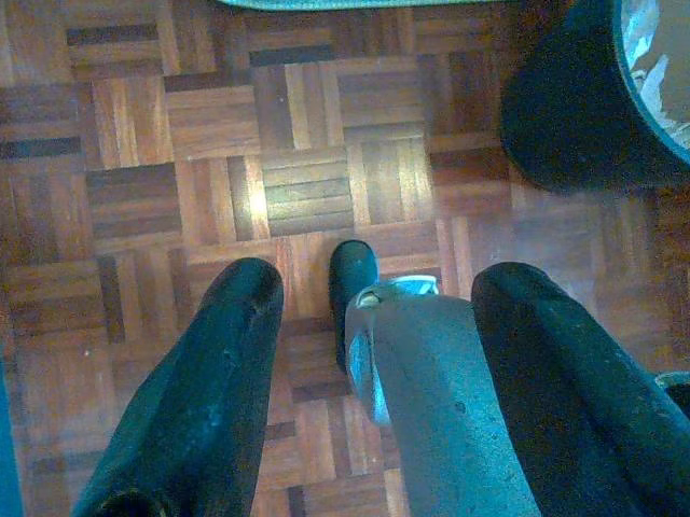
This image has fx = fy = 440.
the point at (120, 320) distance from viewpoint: 612mm
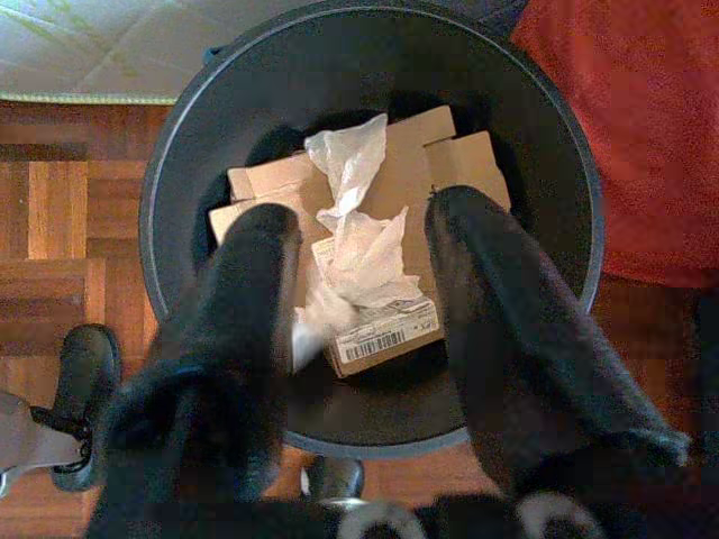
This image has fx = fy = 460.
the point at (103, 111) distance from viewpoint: 585mm
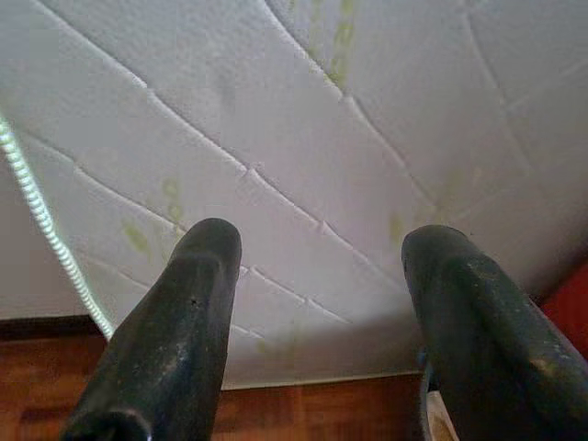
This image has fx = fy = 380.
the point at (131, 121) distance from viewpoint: 283mm
